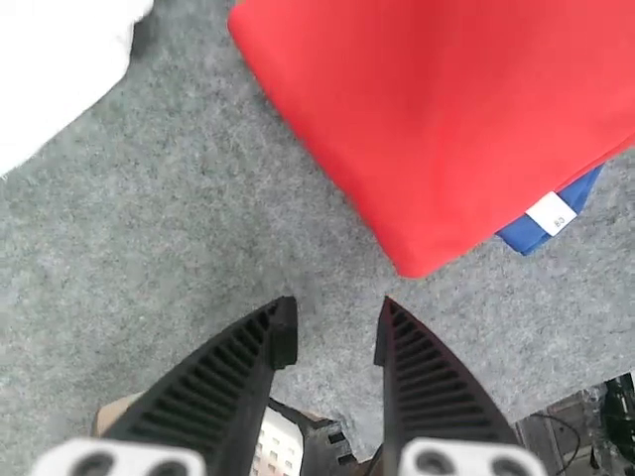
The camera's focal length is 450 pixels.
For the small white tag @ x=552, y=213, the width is 1.6 centimetres.
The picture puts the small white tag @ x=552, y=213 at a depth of 20.1 centimetres.
